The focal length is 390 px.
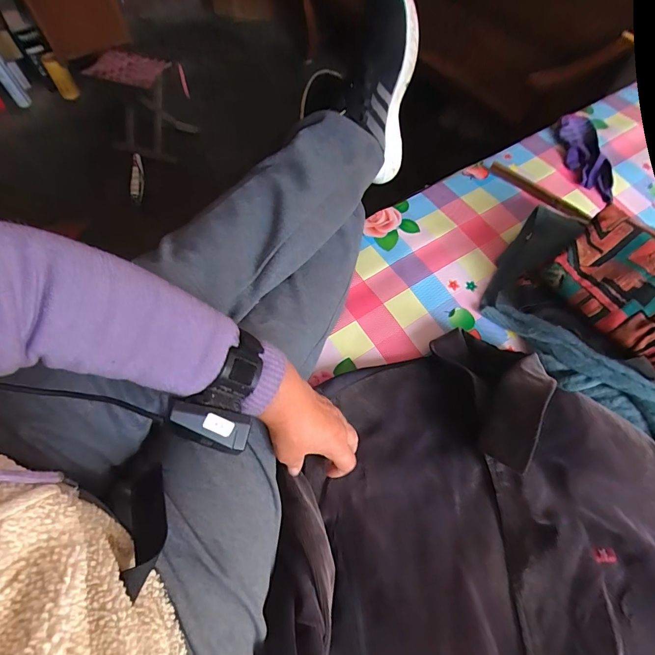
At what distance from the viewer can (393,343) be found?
569 mm

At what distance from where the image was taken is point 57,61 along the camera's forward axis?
1416 millimetres

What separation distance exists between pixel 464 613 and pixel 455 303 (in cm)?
39.3

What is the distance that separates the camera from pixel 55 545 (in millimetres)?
193

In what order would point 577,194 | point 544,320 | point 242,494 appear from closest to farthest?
point 242,494 < point 544,320 < point 577,194

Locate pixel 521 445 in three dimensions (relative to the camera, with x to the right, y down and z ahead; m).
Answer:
(0.212, 0.129, 0.429)

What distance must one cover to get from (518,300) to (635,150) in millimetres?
491

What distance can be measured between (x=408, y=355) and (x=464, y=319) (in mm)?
111

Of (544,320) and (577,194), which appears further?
(577,194)

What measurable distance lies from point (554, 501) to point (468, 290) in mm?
308

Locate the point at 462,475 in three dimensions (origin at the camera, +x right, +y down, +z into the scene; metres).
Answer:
(0.167, 0.183, 0.485)

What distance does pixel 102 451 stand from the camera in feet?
1.221

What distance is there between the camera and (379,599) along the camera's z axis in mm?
415

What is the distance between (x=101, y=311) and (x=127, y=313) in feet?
0.053

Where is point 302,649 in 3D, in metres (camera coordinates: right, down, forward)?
(-0.022, 0.290, 0.353)

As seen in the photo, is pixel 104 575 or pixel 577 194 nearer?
pixel 104 575

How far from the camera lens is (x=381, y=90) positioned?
57.4 centimetres

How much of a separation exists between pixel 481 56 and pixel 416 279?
77.4 centimetres

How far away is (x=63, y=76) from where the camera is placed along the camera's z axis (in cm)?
145.9

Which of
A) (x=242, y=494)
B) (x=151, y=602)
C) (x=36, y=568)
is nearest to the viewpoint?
(x=36, y=568)

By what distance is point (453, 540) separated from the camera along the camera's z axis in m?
0.454

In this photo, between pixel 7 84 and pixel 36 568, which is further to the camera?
pixel 7 84

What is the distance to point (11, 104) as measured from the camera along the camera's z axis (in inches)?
58.33
